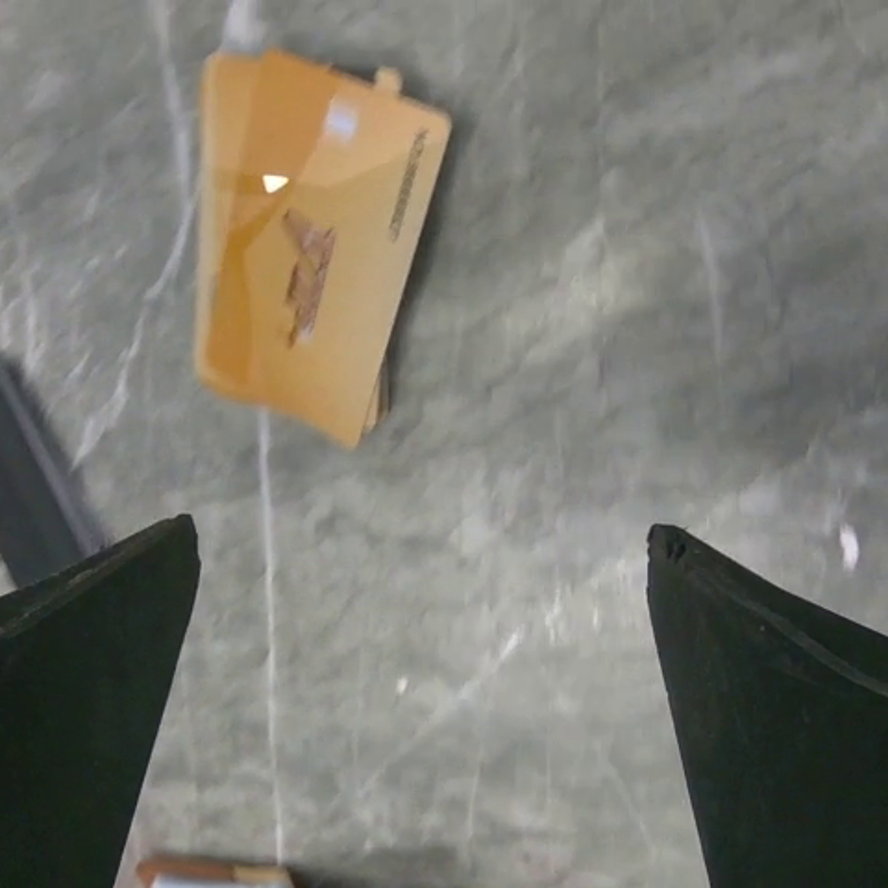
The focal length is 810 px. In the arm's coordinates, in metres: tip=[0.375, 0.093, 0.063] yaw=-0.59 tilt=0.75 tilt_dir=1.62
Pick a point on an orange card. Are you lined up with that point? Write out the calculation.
Orange card: pixel (317, 243)
Spot straight below the gripper: (536, 460)
Offset right in the image ~ -0.056 m
Offset up in the image ~ 0.051 m
Image right, in the arm's axes = (cos(yaw), sin(yaw)) = (cos(-0.59), sin(-0.59)) = (0.831, -0.556)
Image up, in the arm's axes = (-sin(yaw), cos(yaw)) = (0.556, 0.831)
Move = offset right * image right + offset up * image up = -0.056 * (0.831, -0.556) + 0.051 * (0.556, 0.831) = (-0.018, 0.074) m
Goal = tip + move = (0.375, 0.093) + (-0.018, 0.074) = (0.357, 0.167) m
Length of the move = sqrt((-0.018)**2 + 0.074**2) = 0.076 m
Lined up (within 0.02 m)? 0.076 >= 0.02, so no
